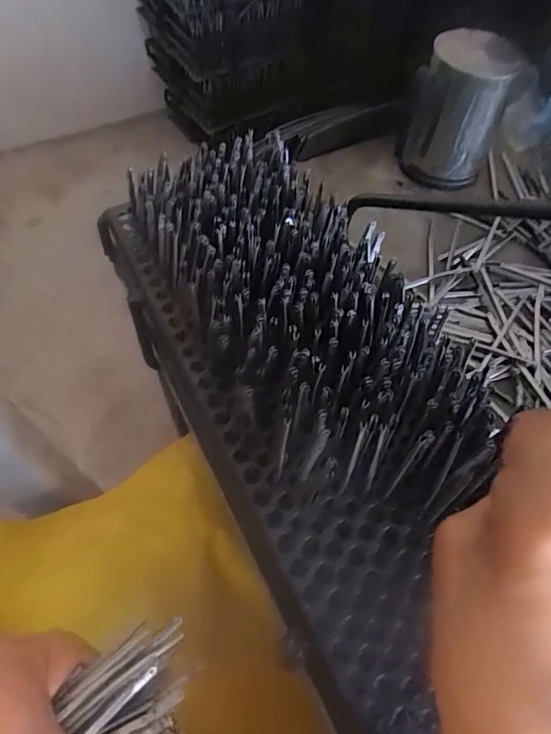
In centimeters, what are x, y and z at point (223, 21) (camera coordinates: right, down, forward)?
(-10.3, -68.4, 99.1)

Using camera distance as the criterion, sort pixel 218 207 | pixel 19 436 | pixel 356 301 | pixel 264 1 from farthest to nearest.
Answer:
pixel 264 1 → pixel 19 436 → pixel 218 207 → pixel 356 301

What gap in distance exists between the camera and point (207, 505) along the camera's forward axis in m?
0.352

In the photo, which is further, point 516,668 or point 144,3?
point 144,3

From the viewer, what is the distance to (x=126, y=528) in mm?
339

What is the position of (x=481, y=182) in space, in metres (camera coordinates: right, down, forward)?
(0.195, -0.175, 0.475)

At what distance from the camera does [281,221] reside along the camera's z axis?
0.293m

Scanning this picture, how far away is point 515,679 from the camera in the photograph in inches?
4.83

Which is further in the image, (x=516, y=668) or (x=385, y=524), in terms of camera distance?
(x=385, y=524)

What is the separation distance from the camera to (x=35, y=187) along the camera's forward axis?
118.3 cm

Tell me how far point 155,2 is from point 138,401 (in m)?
0.779

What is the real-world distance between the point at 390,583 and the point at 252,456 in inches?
3.31

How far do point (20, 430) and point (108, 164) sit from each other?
966 mm

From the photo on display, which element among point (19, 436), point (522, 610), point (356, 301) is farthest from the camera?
point (19, 436)

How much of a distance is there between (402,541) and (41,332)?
3.279 feet

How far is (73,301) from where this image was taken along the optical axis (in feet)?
3.499

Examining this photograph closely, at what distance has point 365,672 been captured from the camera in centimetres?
19.7

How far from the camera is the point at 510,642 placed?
0.405ft

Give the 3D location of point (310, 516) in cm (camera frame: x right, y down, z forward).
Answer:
(1.6, 6.9, 23.2)

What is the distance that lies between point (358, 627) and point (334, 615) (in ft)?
0.035

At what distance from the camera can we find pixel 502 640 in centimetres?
12.4

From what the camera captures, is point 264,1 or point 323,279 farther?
point 264,1
